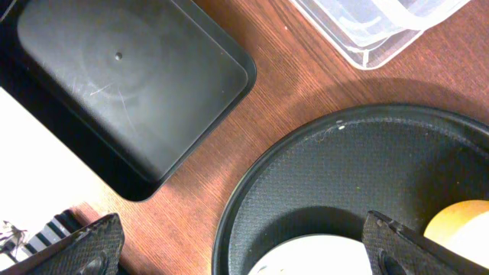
How far apart sideways are the gripper tips and the black tray at (x=141, y=66), and in what direction?
a. 11.3 centimeters right
b. 11.3 centimeters left
=> b
How far apart sideways are the gripper tips and the round tray at (x=387, y=159), and in what direction?
a. 15.2 centimeters right
b. 15.2 centimeters left
=> a
How far is the black tray at (x=141, y=66) displaced vertically from the end effector's aim, in the end effector frame?
a. 2.4 centimeters up
b. 2.4 centimeters down
=> a
